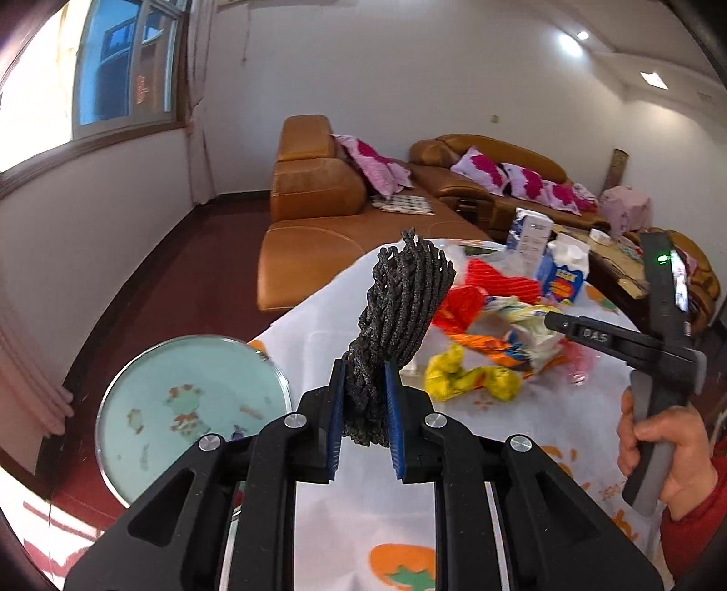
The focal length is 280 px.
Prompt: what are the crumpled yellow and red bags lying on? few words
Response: white tablecloth

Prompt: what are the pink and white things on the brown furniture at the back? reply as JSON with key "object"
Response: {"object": "cushions"}

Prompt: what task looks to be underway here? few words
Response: moving a held item over a table

Prompt: Which of the surface at (322, 150) and the surface at (326, 295) is the camera farther from?
Response: the surface at (322, 150)

